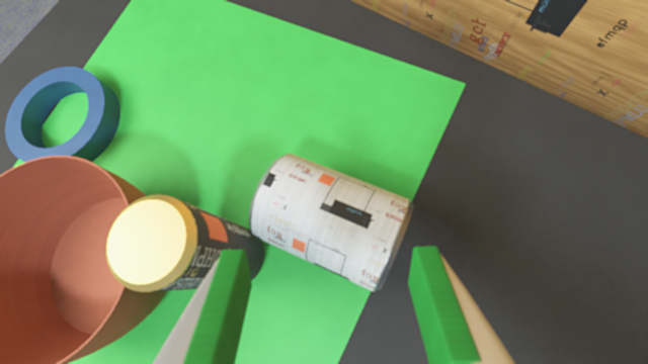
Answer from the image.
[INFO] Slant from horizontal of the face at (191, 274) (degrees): 90
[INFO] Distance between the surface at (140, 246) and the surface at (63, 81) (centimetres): 29
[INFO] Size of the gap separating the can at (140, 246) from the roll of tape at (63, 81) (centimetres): 16
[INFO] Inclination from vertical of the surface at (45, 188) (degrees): 8
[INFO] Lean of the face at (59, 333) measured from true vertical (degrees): 18
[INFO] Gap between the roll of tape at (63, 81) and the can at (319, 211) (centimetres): 20
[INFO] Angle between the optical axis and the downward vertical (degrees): 17
